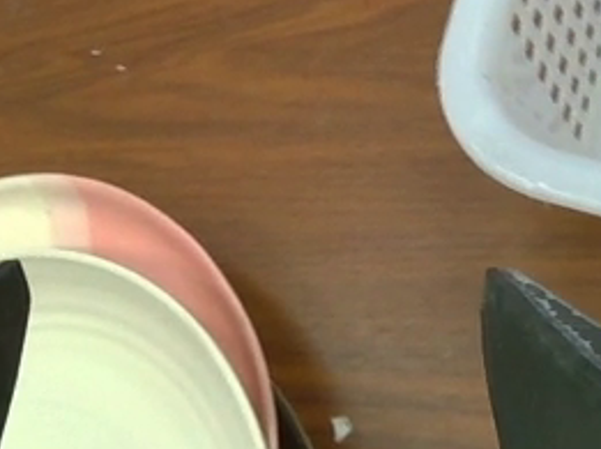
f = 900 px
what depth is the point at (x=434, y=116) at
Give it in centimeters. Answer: Seen from the camera, the point at (x=434, y=116) lies at a depth of 35.1 centimeters.
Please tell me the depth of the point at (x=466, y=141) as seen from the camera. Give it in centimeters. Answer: Looking through the camera, the point at (x=466, y=141) is about 23.1 centimeters away.
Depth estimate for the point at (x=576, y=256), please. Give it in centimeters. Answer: The camera sees the point at (x=576, y=256) at a depth of 31.9 centimeters.
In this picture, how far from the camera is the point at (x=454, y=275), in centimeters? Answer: The point at (x=454, y=275) lies at roughly 32.9 centimeters from the camera.
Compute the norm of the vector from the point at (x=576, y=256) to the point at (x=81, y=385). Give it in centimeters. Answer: A string stretched from the point at (x=576, y=256) to the point at (x=81, y=385) would measure 17.5 centimeters.
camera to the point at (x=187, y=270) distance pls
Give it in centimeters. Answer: Along the camera's viewing axis, the point at (x=187, y=270) is 30.1 centimeters out.
